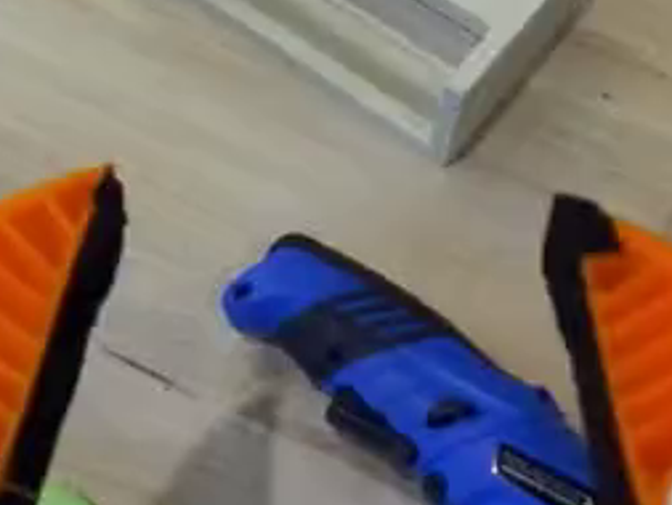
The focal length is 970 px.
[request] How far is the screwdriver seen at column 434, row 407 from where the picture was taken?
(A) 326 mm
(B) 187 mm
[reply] (A)
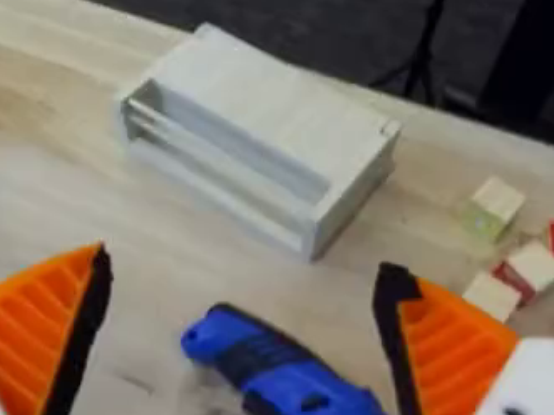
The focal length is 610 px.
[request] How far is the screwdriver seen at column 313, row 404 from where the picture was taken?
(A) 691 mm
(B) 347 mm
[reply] (B)
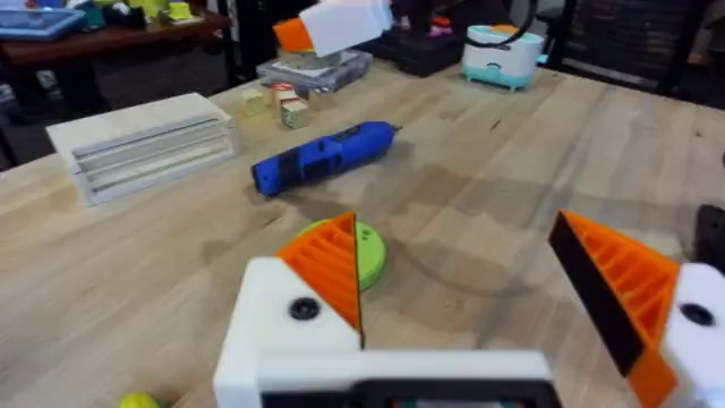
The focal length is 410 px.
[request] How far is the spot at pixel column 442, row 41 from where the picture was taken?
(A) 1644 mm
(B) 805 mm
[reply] (B)
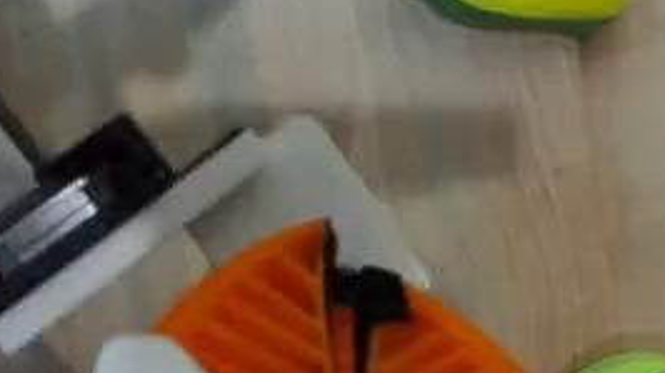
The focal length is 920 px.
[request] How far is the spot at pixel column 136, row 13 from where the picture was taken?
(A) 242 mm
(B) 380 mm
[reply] (B)
